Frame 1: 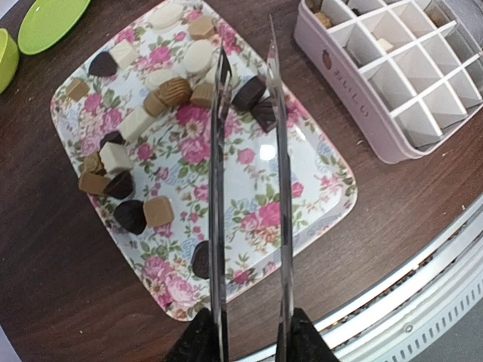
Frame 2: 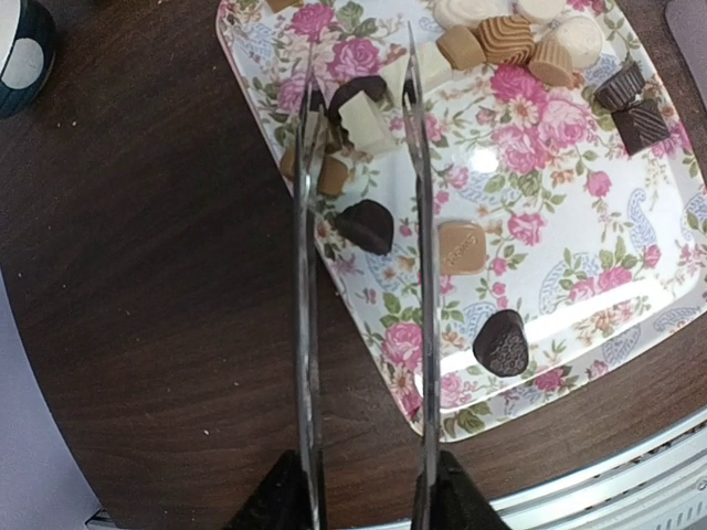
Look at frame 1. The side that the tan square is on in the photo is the left.
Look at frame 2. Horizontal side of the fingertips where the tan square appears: right
